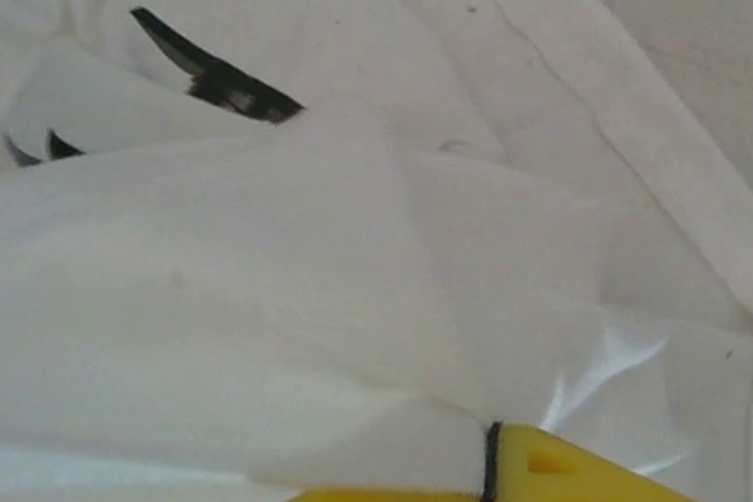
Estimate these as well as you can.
> Do I correct left or right to get aligned with the t-shirt near <354, 77>?
left
> Robot, how far forward along the tool axis is the t-shirt near <354, 77> from your fingertips (cm)? Round it. Leave out the unit.
20
